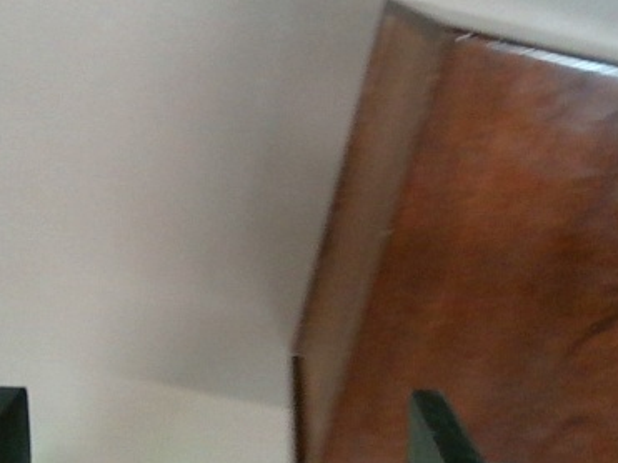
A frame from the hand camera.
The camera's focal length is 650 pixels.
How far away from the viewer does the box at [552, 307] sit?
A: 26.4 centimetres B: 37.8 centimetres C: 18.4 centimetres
B
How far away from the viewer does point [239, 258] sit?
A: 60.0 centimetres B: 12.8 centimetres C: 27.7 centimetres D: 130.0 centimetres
A
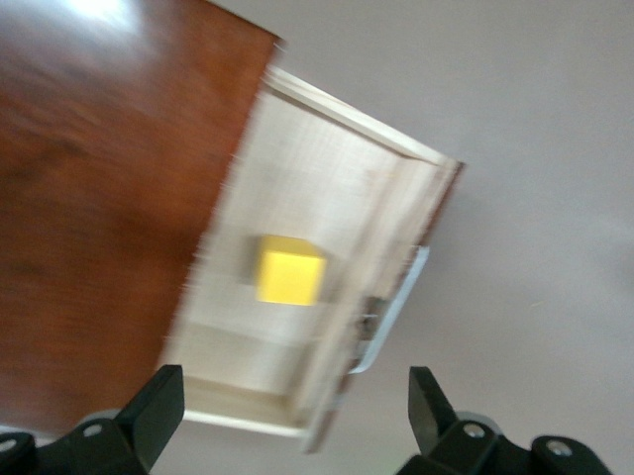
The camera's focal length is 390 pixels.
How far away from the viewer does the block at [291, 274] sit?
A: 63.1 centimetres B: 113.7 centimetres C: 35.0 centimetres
C
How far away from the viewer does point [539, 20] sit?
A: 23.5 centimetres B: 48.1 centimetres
B
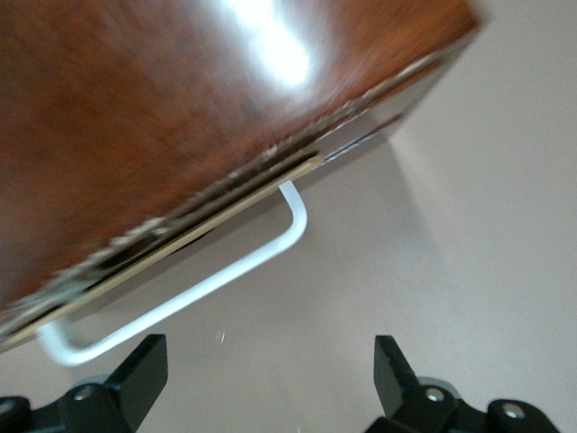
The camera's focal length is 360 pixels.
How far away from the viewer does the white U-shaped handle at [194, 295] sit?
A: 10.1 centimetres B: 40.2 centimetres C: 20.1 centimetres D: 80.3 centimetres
C
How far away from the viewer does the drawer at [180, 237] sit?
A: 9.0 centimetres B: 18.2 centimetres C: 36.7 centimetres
B
